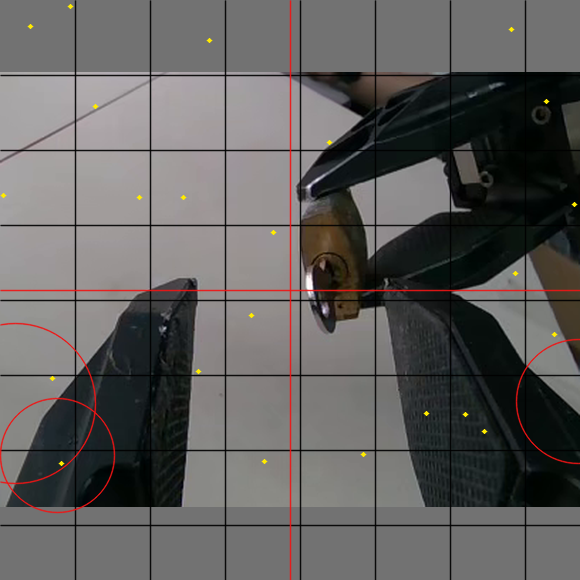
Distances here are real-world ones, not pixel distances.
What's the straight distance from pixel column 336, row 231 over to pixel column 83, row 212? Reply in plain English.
Estimated: 20.5 centimeters.

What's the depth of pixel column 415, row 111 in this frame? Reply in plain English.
Roughly 13.6 centimeters from the viewpoint.

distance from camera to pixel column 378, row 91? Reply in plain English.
Its depth is about 85.4 centimeters.

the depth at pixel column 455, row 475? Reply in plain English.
7.4 centimeters from the camera.

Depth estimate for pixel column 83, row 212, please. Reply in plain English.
Pixel column 83, row 212 sits about 28.4 centimeters away.

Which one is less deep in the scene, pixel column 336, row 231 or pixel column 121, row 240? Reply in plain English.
Pixel column 336, row 231 is nearer the lens.

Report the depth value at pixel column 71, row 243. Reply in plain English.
26.2 centimeters, roughly.

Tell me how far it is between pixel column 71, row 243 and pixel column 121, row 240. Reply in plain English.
Just about 2.7 centimeters.

